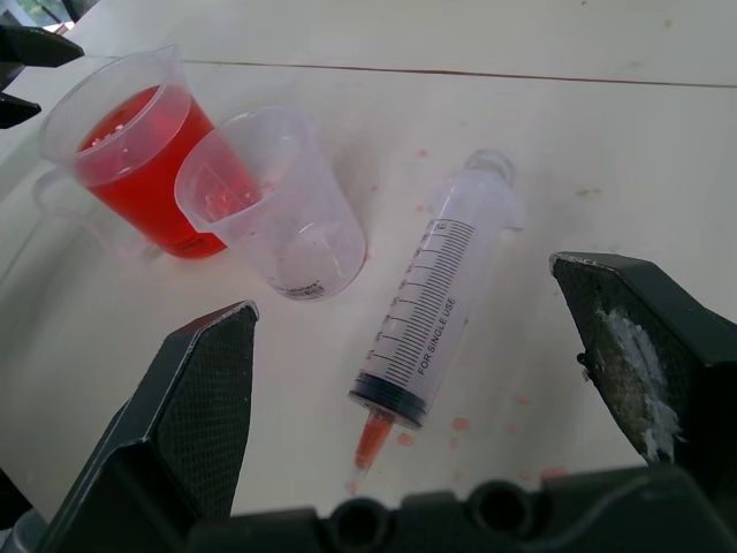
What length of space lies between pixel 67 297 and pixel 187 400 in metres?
0.314

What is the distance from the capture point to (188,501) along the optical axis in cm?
6.4

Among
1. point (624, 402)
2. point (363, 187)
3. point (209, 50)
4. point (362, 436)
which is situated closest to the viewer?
point (624, 402)

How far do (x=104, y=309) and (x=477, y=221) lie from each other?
0.249m

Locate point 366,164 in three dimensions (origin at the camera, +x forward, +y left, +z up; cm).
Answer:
(29.2, -0.2, 7.1)

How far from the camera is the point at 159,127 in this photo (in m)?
0.248

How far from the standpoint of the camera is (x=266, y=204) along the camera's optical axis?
0.623 ft

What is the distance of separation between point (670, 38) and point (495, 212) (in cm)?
17.8

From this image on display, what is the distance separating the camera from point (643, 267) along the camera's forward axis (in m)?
0.077

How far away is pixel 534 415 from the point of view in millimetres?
184

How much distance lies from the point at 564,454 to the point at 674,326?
13.2 cm

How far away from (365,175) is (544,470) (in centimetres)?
19.0

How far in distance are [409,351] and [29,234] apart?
1.179 feet

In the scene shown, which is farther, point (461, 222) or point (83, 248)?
point (83, 248)

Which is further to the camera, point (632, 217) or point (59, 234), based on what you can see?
point (59, 234)

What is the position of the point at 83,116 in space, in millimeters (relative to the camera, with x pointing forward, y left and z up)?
(278, 172, 98)

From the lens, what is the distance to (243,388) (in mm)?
89

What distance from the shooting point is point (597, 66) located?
0.282m

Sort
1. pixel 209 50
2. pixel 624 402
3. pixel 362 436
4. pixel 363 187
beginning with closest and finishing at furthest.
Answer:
pixel 624 402 → pixel 362 436 → pixel 363 187 → pixel 209 50

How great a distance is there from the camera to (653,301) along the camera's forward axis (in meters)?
0.068

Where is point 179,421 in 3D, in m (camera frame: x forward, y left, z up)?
(0.065, 0.026, -0.021)

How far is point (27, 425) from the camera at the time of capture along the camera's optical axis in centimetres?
27.3
